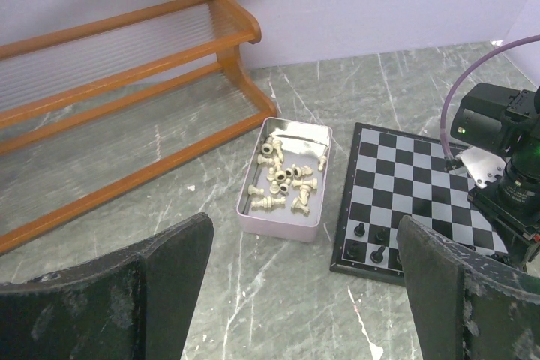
the board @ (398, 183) camera depth:
20.9 inches.
the board lateral offset from jaws:
5.4 inches right.
